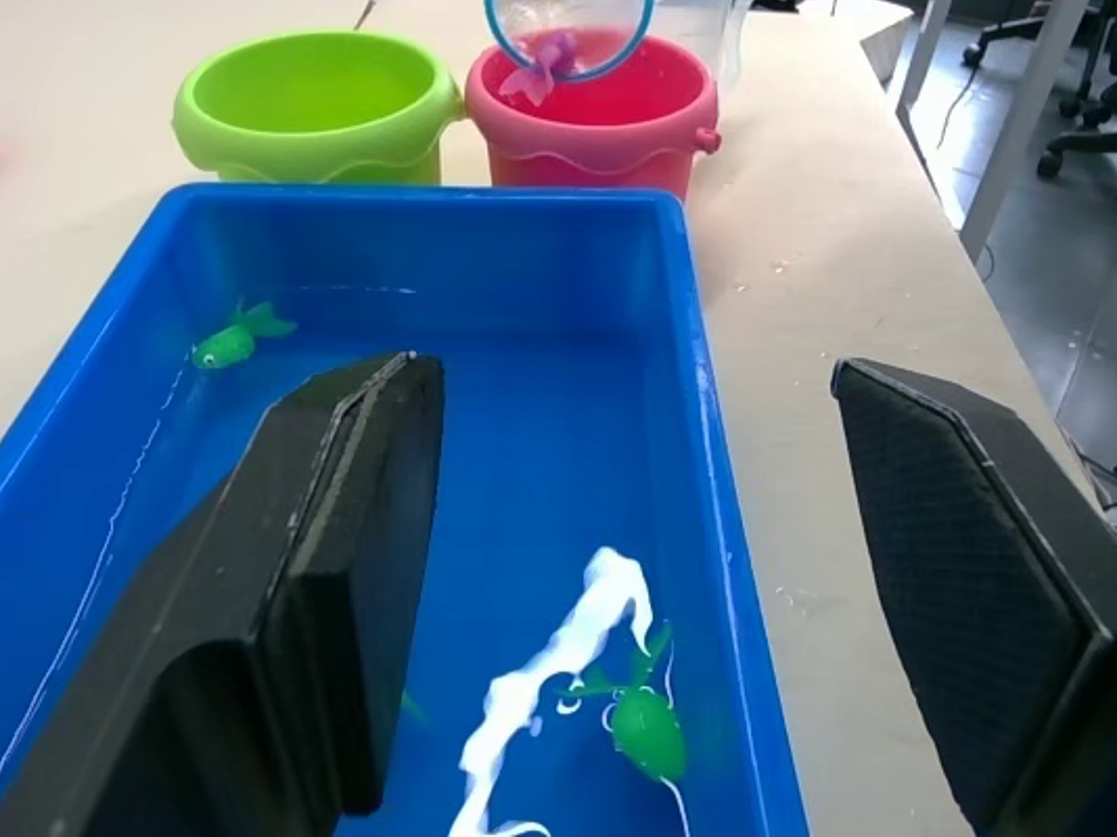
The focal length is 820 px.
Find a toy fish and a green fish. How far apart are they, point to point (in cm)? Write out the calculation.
Toy fish: at (555, 57), depth ~ 37.7 cm
Green fish: at (229, 346), depth ~ 32.1 cm
Offset across the image ~ 18.2 cm
Depth offset = 37.7 - 32.1 = 5.6 cm
Total distance = sqrt(offset across the image**2 + depth offset**2) = sqrt(18.2**2 + 5.6**2) = 19.0 cm
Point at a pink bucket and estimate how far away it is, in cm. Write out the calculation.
Location: (609, 141)
Opposite edges: (466, 103), (717, 120)
Size in pixels = sqrt((717 - 466)**2 + (120 - 103)**2) = 252 px
Actual size ~ 10.9 cm
Distance = focal length * actual size / size in pixels = 820 * 10.9 / 252 = 35.5 cm
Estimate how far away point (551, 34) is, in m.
0.380
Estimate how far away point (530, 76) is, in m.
0.381
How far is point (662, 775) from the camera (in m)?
0.209
